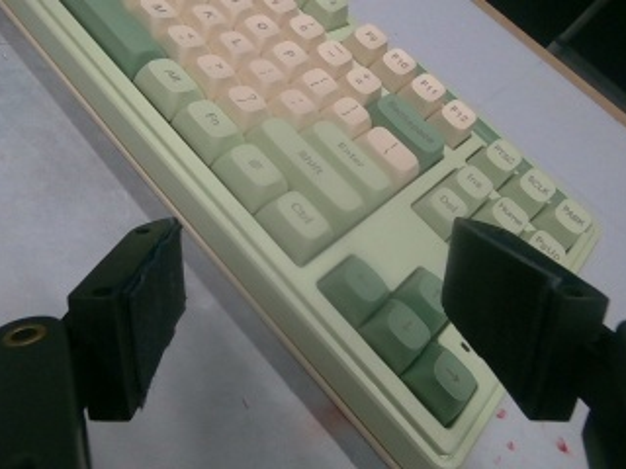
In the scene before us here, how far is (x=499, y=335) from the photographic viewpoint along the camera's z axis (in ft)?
0.280

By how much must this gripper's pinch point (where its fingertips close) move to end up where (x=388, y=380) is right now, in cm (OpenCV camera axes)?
(2.2, 3.7, 1.5)

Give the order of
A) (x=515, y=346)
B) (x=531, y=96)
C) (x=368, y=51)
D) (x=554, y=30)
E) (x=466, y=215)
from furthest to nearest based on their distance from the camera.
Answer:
(x=554, y=30), (x=531, y=96), (x=368, y=51), (x=466, y=215), (x=515, y=346)

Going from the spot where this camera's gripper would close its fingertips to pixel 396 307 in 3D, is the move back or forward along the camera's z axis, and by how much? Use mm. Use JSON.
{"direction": "forward", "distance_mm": 22}

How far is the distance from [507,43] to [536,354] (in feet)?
1.251

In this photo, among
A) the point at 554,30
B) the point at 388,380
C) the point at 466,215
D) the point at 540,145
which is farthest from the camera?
the point at 554,30

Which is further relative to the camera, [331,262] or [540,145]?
[540,145]

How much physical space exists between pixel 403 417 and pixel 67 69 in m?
0.172

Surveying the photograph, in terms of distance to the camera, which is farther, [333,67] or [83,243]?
[333,67]

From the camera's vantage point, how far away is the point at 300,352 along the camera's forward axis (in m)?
0.138

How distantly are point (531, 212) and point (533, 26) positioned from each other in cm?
160.2

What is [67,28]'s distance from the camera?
0.506 ft

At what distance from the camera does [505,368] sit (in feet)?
0.274

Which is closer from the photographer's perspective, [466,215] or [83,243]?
[83,243]

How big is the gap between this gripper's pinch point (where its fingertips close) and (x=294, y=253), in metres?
0.026

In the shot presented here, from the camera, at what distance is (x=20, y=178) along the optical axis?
0.136 m

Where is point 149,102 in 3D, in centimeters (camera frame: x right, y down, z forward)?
(-6.1, -4.9, 15.3)

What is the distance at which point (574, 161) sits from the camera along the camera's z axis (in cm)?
30.8

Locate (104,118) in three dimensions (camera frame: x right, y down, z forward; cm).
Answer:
(-7.8, -4.4, 15.3)

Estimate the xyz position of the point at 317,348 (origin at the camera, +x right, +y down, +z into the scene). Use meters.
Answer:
(0.001, 0.035, 0.132)

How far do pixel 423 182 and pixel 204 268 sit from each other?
0.095 m

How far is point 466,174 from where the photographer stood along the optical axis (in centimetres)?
18.0

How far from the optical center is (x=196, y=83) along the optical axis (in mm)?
160

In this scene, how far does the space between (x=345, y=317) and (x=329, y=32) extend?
14.9 centimetres

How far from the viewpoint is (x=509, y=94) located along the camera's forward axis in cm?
32.6

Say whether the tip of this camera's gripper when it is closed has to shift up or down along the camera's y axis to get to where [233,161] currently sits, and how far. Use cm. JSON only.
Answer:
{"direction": "up", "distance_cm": 3.1}

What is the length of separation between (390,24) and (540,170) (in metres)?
0.177
